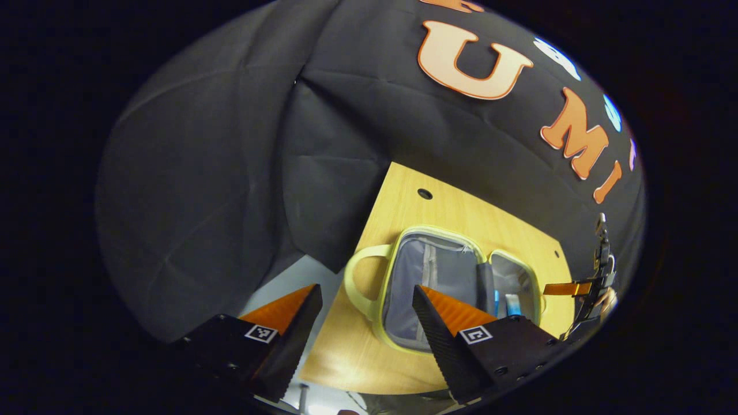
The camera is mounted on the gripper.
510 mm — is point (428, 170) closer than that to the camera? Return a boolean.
False
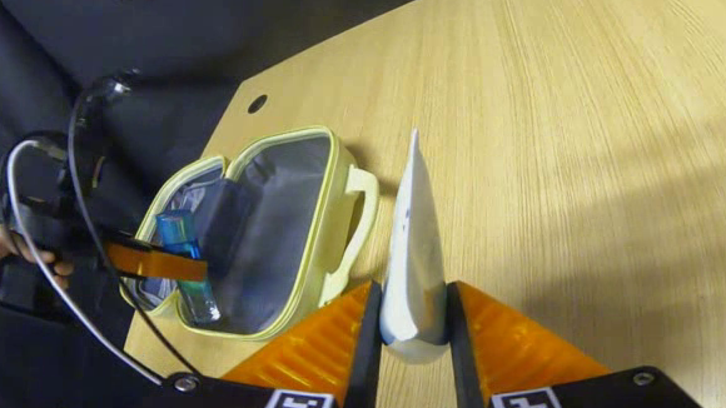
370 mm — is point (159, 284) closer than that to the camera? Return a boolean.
False
